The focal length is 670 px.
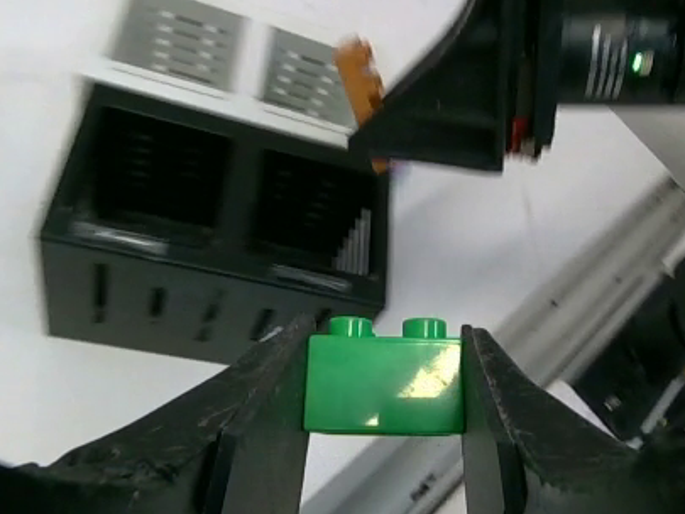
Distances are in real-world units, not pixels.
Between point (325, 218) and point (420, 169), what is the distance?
0.606 feet

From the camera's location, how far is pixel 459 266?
0.583m

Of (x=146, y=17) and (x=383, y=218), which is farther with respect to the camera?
(x=146, y=17)

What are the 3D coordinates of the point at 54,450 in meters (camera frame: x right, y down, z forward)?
(-0.171, 0.116, 0.415)

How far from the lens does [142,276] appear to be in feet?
1.203

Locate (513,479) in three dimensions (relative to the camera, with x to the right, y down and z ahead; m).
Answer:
(0.017, 0.022, 0.063)

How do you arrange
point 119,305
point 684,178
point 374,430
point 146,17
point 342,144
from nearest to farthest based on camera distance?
point 374,430
point 119,305
point 342,144
point 146,17
point 684,178

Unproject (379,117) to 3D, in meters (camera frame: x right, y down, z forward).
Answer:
(0.019, -0.068, 0.323)

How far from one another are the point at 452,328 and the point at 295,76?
0.777 feet

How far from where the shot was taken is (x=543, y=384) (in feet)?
1.817

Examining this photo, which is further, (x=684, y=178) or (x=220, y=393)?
(x=684, y=178)

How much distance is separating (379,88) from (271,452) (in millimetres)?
257

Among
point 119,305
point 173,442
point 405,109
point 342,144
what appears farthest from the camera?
point 342,144

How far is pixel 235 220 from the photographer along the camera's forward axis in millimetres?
379

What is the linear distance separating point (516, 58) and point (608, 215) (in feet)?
1.472

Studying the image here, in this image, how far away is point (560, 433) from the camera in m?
0.081

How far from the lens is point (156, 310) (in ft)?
1.321

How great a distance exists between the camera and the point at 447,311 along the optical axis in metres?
0.556

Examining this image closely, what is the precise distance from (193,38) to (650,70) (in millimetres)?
308

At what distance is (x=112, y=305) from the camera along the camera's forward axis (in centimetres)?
39.9

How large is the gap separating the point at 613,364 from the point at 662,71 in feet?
1.145

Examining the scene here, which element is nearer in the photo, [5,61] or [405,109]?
[405,109]

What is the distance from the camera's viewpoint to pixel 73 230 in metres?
0.346
